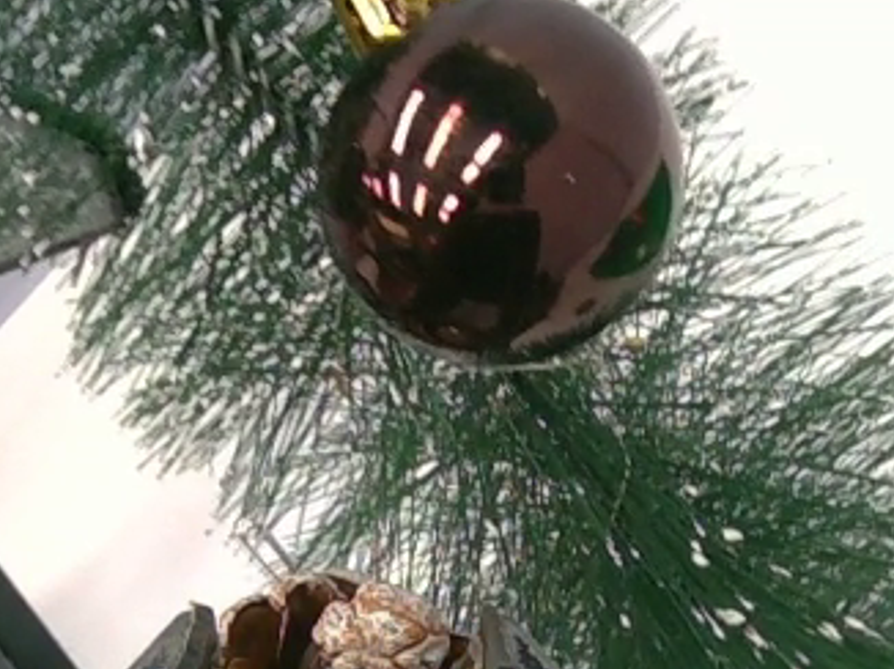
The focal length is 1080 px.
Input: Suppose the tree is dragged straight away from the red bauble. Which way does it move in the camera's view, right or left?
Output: Right.
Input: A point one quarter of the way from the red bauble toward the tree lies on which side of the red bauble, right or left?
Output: Right.
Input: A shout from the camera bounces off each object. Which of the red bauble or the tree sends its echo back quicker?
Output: The red bauble.
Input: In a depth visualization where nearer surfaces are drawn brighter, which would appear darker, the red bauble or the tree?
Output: The tree.
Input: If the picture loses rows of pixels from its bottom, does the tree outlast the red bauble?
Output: No.
